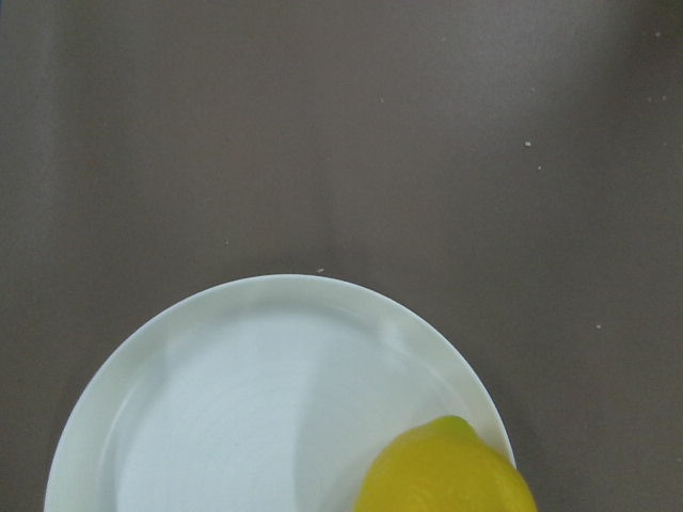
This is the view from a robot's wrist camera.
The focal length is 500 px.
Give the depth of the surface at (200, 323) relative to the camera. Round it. Roughly 8 inches.
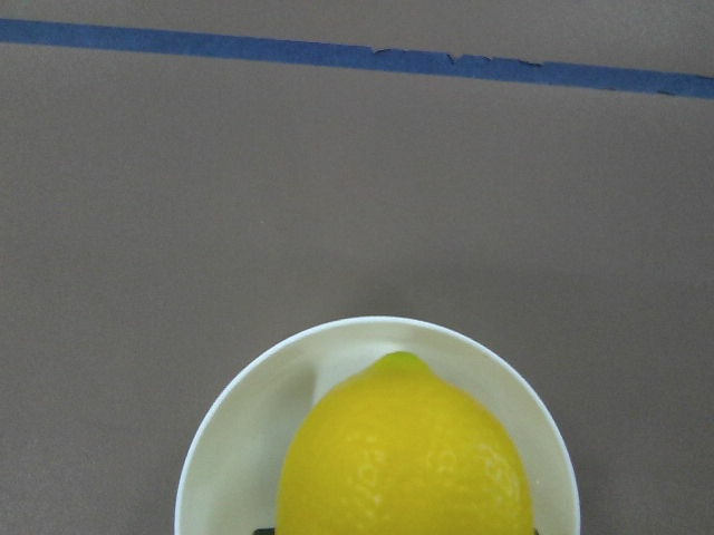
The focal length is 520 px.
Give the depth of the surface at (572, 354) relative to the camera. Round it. Roughly 8 inches.
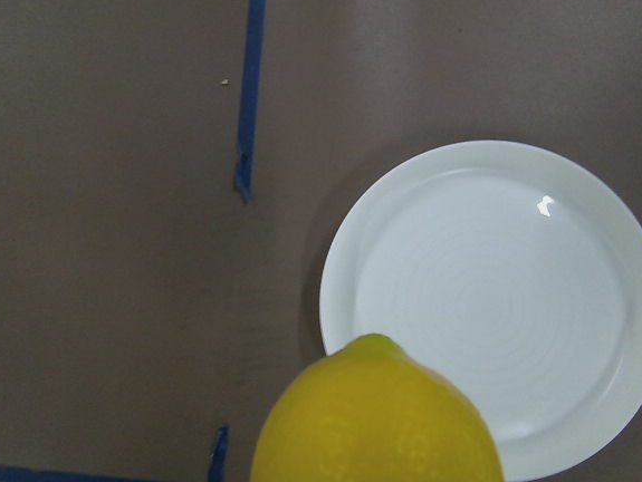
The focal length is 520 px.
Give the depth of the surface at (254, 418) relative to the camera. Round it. Roughly 12 inches.
